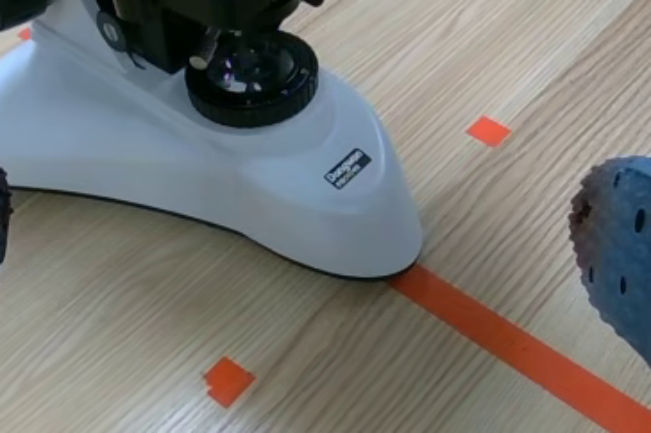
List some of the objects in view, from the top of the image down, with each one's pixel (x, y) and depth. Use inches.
- orange tape square: [487, 131]; 16.4 in
- orange tape square: [228, 380]; 12.9 in

